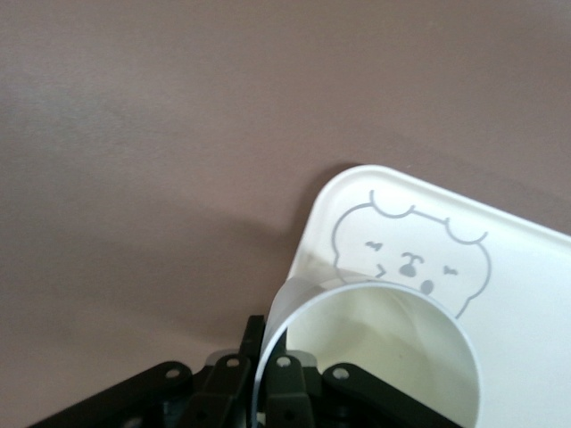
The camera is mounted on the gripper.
the bear drawing at (410, 258) z-depth (millimetres): 204
the cup at (375, 356) / the bear drawing at (410, 258) distance (millimetres): 60
the cup at (375, 356) depth estimate (millimetres): 185
